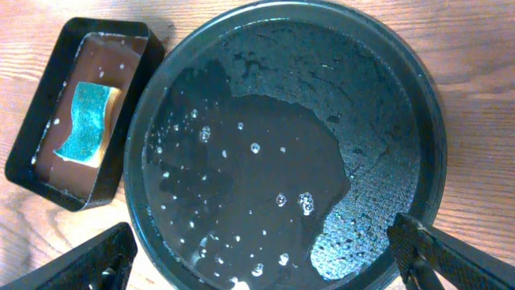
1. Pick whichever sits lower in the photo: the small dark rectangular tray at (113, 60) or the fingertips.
The fingertips are lower in the photo.
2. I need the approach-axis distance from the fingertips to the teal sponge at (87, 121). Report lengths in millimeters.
273mm or so.
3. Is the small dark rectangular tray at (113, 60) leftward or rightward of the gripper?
Left, I think.
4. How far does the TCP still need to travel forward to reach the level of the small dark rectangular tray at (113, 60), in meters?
That'd be 0.350m.
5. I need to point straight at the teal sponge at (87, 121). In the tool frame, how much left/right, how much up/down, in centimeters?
Move 24.0cm left and 5.2cm down.
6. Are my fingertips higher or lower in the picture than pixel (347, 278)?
In the picture, the fingertips appear higher than pixel (347, 278).
